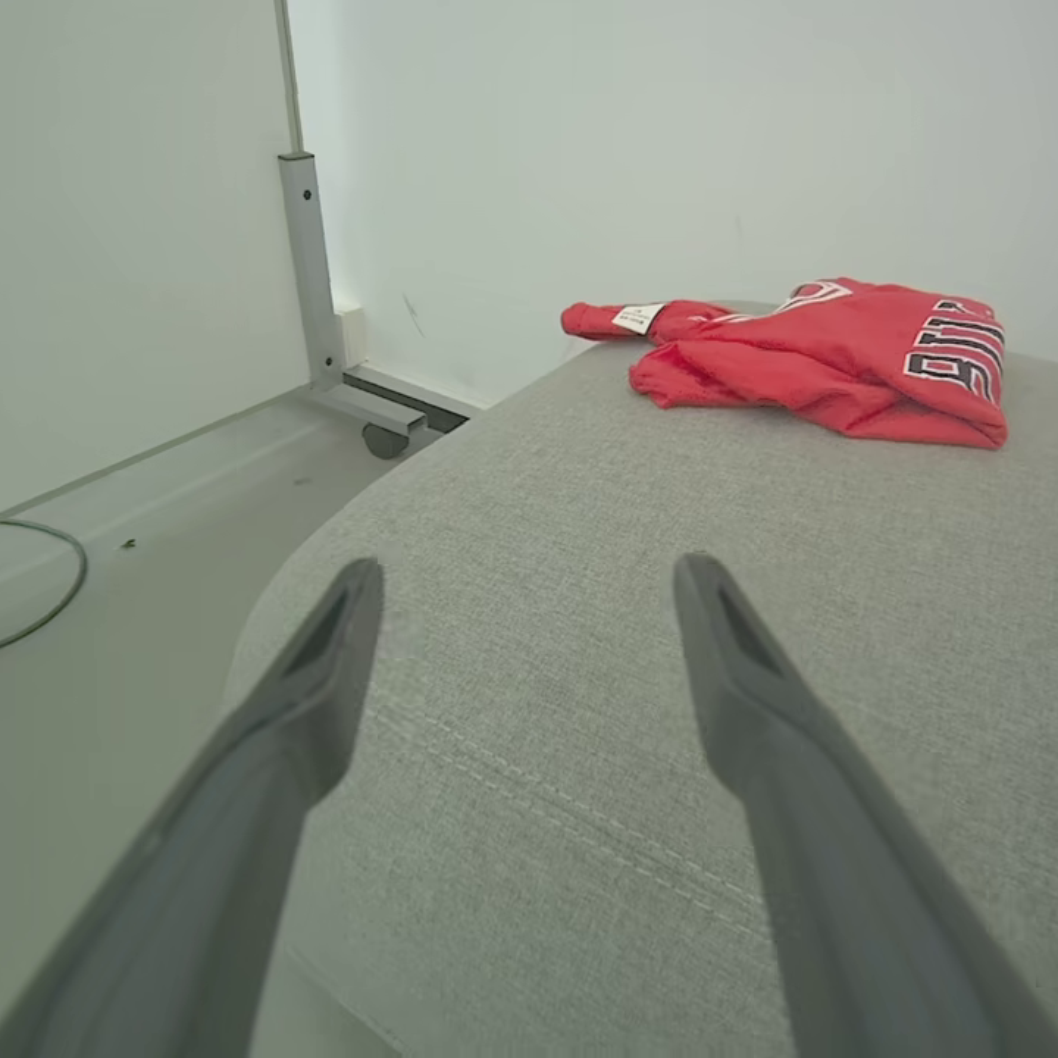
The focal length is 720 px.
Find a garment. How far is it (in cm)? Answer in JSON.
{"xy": [875, 354], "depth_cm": 36.8}
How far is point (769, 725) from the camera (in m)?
0.08
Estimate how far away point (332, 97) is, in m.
0.89
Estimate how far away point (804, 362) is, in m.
0.37
